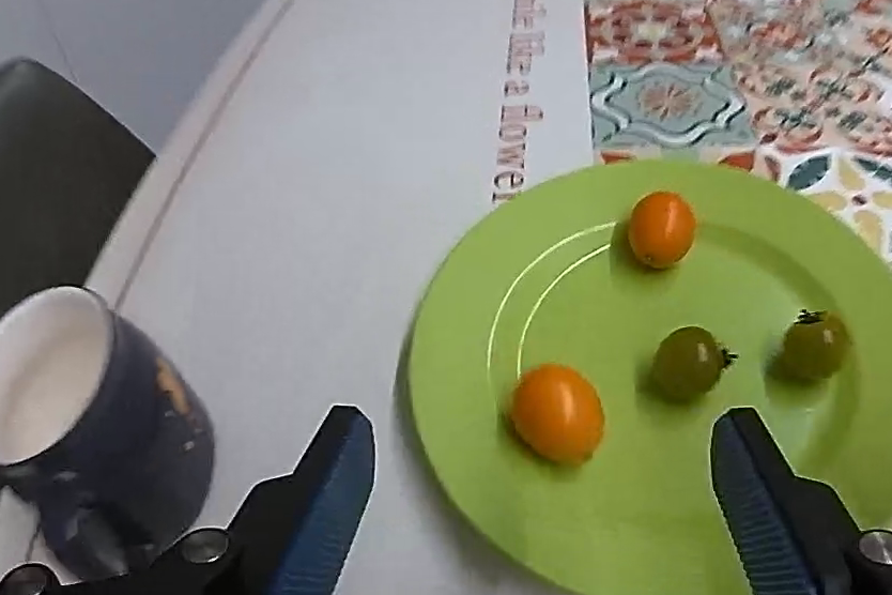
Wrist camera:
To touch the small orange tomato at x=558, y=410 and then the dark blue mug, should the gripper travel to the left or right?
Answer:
left
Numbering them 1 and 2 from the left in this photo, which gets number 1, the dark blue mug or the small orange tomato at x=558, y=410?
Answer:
the dark blue mug
